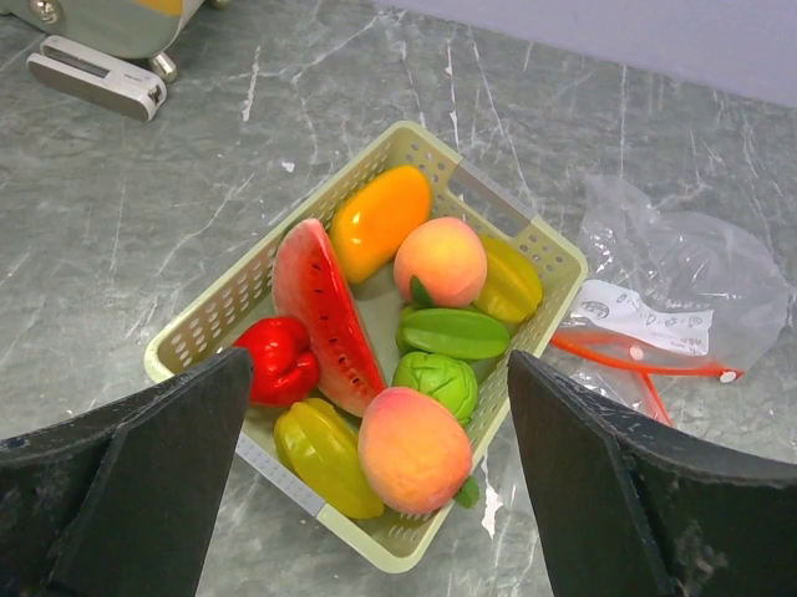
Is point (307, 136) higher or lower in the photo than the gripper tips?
higher
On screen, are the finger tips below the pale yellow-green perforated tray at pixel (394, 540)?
no
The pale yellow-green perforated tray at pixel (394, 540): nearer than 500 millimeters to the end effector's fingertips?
yes
